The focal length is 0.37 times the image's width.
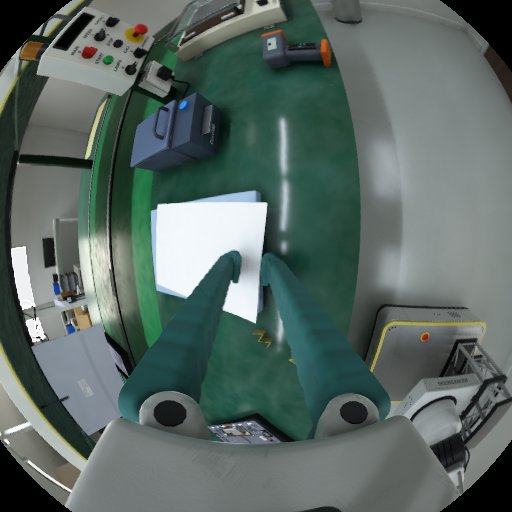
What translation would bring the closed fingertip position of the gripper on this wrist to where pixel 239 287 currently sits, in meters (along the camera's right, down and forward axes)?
(-0.021, 0.038, 0.032)

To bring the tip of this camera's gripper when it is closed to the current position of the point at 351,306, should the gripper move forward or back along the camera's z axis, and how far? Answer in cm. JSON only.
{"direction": "back", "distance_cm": 2.8}

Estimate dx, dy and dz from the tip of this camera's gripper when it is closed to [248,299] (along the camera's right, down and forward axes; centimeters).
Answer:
(-0.5, 5.8, 2.2)

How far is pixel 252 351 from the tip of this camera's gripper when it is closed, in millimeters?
198

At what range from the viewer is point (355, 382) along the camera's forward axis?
2.15 inches

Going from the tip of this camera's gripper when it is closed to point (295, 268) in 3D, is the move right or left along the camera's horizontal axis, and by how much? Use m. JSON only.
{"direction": "right", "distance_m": 0.073}

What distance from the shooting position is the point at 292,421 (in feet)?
1.15

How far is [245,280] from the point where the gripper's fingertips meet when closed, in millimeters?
34

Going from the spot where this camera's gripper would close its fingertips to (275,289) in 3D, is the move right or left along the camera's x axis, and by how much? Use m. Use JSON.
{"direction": "right", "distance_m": 0.030}

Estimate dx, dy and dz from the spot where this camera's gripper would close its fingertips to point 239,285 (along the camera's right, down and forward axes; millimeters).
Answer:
(-21, 35, 32)

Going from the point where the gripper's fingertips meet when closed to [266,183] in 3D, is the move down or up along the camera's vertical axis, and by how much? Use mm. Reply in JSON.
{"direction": "up", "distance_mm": 144}

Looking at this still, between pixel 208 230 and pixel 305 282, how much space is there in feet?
0.66

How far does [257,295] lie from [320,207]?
0.575 ft

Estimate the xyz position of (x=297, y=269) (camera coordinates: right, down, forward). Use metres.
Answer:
(0.069, 0.022, 0.309)

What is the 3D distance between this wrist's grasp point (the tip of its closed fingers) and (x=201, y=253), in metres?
0.12

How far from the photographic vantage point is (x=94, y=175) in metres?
0.72

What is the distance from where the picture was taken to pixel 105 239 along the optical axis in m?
0.66

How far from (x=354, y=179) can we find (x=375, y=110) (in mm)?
1045

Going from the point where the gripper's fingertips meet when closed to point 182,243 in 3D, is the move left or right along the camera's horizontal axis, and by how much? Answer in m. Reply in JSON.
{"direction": "left", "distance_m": 0.150}

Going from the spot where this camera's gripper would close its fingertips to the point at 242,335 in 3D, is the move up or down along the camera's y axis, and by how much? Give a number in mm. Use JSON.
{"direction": "down", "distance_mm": 150}
